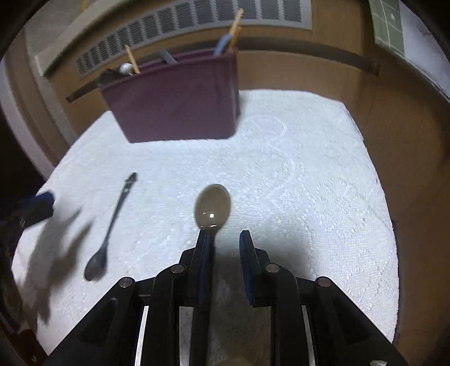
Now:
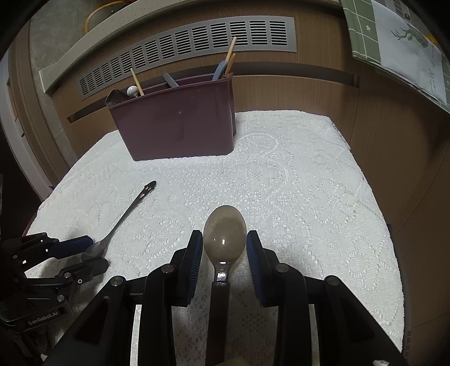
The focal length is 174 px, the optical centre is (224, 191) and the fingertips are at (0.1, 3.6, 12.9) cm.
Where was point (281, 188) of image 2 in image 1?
[285, 184]
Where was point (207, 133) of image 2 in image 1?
[206, 114]
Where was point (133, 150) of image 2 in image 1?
[127, 132]
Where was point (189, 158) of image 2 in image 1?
[186, 141]
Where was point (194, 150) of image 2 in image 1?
[192, 132]
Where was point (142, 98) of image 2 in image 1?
[135, 77]
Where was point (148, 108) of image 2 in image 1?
[142, 88]
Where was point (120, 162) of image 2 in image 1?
[115, 144]
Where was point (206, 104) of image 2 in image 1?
[204, 83]
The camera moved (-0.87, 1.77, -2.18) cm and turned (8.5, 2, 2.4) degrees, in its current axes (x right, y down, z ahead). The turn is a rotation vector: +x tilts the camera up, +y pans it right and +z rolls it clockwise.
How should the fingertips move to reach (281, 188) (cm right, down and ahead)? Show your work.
Match in image 1: (285, 184)
Lens distortion: small
With the camera's turn undone = (285, 184) rotated by (-8.5, -2, -2.4) degrees = (279, 207)
Parallax in y = 207 - 188 = 19 px
Pixels from centre = 207 - 191 = 16 px
Depth = (focal length * move down - pixels from centre * move ahead) / parallax = (174 * 1.77 - 16 * (-2.18)) / 19 = (307.98 - (-34.88)) / 19 = 342.86 / 19 = 18.0 cm
Right of the camera ≈ 6.2 cm
Down from the camera ≈ -0.3 cm
From the fingertips = (right, down, depth) - fingertips = (6.2, -0.3, 18.0) - (0.1, 3.6, 12.9) = (6.1, -3.9, 5.1) cm
If I closed now, would that point be between the fingertips? no
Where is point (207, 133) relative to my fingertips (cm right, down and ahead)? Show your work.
Match in image 1: (206, 114)
Lens distortion: too large to triangulate
Estimated depth ≈ 21.8 cm
Right of the camera ≈ -2.1 cm
Down from the camera ≈ -7.6 cm
From the fingertips = (right, down, depth) - fingertips = (-2.1, -7.6, 21.8) - (0.1, 3.6, 12.9) = (-2.2, -11.2, 8.9) cm
If I closed now, would that point be between the fingertips? no
